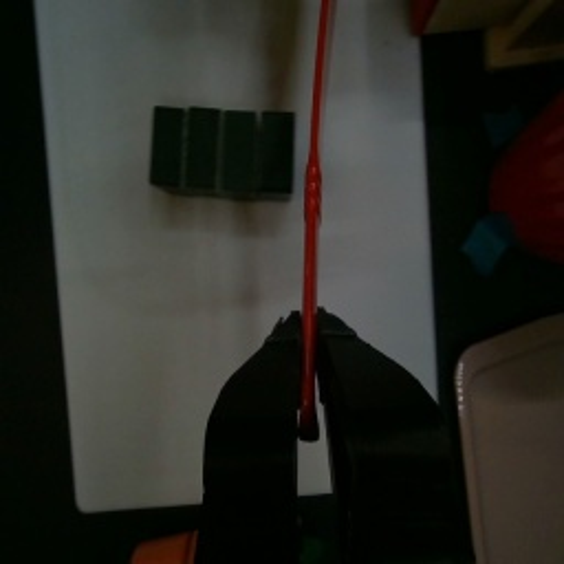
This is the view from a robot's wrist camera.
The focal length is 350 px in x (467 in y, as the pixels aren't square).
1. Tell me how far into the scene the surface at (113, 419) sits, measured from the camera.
24.0 cm
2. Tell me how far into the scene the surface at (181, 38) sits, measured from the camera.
22.6 cm
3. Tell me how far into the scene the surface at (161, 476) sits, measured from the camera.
24.1 cm
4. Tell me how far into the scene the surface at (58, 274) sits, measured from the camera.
23.5 cm
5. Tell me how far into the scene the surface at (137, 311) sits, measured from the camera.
23.6 cm
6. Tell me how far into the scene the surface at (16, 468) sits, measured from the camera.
24.4 cm
